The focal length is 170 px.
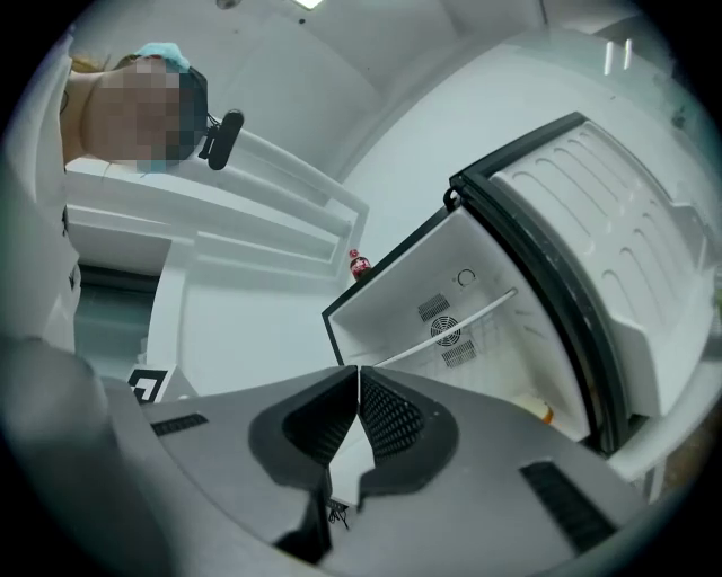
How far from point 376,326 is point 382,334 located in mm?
36

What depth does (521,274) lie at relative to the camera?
18.4cm

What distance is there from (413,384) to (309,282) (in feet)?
3.482

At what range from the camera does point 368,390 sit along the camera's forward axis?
0.092m

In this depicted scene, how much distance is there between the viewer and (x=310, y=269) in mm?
1147

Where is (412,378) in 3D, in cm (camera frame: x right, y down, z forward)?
(2.8, 5.2, 8.7)

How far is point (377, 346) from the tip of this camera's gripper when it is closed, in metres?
0.377

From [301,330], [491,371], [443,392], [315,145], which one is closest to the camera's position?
[443,392]

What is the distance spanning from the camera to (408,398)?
65 mm

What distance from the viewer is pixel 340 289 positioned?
3.950 ft

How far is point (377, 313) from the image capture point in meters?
0.463

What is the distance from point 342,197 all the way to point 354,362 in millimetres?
938

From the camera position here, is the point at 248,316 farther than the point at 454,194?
Yes

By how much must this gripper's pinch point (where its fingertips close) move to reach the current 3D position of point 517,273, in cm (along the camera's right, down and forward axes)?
(22.0, -7.0, 8.1)

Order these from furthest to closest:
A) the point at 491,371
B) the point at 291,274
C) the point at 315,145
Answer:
the point at 315,145 → the point at 291,274 → the point at 491,371

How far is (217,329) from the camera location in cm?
54.8

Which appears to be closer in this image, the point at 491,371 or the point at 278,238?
the point at 491,371

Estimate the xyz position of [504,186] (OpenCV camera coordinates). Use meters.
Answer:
(0.184, -0.129, 0.165)

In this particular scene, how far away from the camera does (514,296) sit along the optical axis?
24.0 cm

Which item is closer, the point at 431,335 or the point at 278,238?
the point at 431,335

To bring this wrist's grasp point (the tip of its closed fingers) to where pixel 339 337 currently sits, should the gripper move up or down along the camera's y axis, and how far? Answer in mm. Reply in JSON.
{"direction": "down", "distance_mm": 73}

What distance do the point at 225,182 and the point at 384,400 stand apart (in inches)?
40.13

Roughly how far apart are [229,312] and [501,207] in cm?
89.8

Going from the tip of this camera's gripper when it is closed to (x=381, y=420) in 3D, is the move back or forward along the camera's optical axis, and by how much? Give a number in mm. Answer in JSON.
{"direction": "back", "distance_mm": 28}

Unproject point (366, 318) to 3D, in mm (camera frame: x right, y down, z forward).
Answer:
(9, 88, 451)

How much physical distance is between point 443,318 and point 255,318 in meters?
0.756

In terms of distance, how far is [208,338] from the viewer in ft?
1.650
